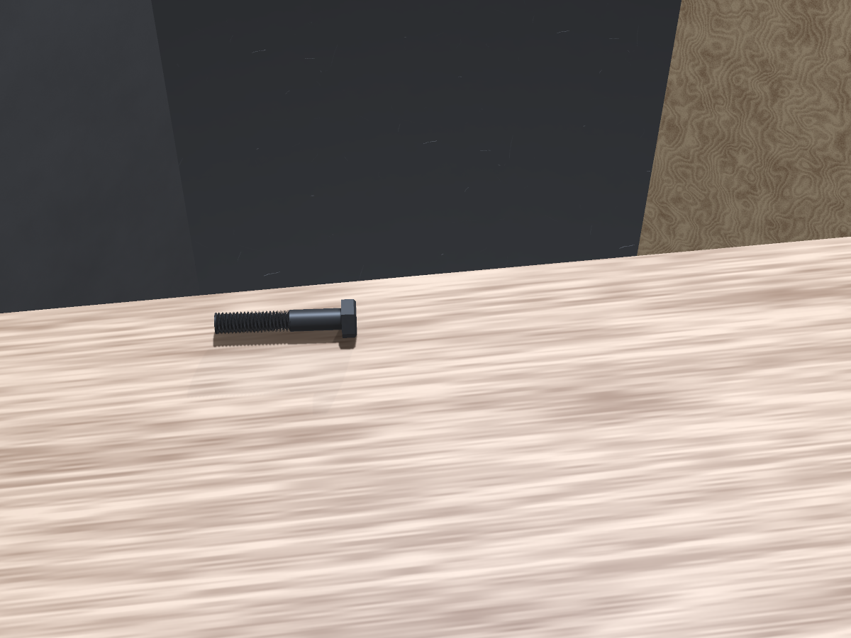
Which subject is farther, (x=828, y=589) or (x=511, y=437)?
(x=511, y=437)

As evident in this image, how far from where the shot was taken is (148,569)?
0.268m

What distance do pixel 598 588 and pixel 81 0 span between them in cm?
71.3

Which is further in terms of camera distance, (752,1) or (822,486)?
(752,1)

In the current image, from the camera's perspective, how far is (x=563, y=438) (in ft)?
0.952

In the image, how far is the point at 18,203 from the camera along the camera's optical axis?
926mm

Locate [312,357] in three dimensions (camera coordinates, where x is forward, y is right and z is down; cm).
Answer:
(30.4, -2.5, 0.8)

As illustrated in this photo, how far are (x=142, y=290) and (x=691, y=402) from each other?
83.7 cm

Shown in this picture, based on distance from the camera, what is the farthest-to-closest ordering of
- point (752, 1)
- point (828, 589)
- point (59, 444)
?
point (752, 1), point (59, 444), point (828, 589)

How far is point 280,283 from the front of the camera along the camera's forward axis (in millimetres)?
2141

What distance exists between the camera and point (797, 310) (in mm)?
315

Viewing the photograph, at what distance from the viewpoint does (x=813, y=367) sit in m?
0.304

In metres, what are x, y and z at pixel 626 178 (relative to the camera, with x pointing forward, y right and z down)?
(2.307, 0.334, -0.234)

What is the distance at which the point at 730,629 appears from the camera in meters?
0.261

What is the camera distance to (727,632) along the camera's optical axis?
0.854 feet

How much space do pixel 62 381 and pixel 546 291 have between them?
10.9 cm

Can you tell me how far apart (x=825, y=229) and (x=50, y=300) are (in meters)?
0.543

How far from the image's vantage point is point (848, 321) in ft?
1.026

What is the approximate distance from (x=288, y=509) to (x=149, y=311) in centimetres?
6.3

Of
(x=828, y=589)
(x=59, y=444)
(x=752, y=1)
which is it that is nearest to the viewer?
(x=828, y=589)

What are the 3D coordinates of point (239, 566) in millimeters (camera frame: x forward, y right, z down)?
(269, -36, 48)

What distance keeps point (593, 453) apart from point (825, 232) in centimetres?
68.1

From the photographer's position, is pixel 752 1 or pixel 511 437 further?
pixel 752 1
